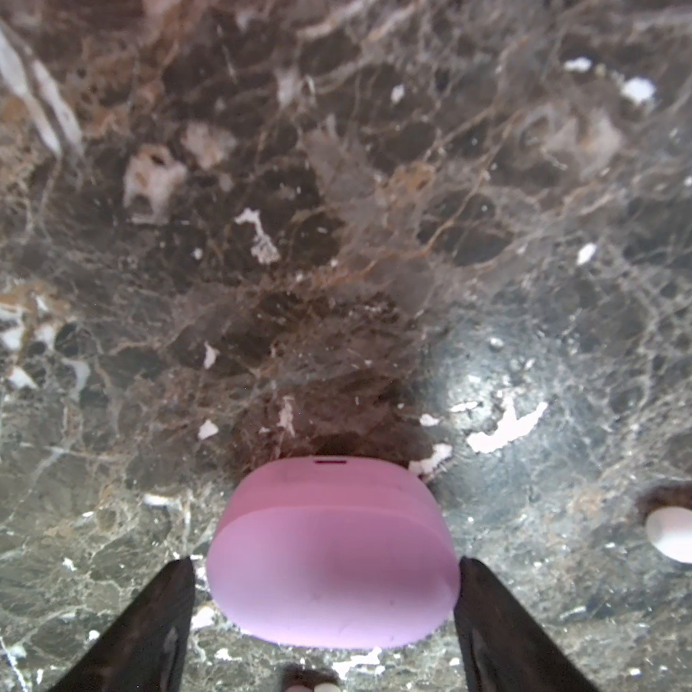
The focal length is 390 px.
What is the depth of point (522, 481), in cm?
10.6
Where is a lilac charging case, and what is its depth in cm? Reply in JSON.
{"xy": [331, 560], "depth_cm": 8.0}
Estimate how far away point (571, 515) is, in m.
0.108
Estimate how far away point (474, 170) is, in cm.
8.2
